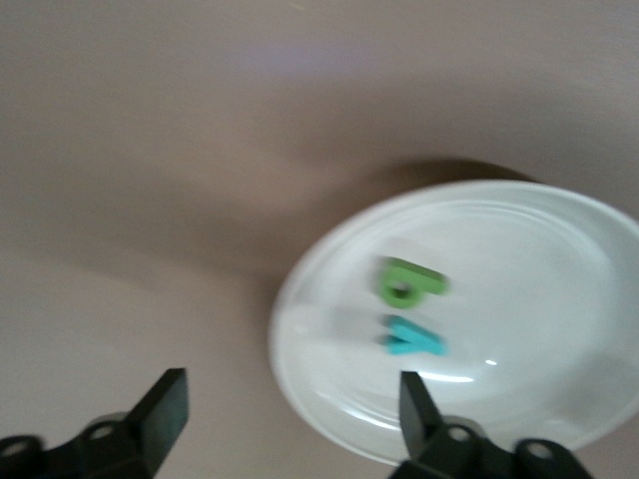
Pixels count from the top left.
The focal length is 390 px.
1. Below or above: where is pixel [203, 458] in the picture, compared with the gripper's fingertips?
below
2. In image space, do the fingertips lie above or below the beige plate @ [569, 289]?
below
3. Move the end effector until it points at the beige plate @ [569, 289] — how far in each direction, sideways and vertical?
right 138 millimetres, up 31 millimetres
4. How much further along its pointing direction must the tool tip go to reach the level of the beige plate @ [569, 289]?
35 millimetres
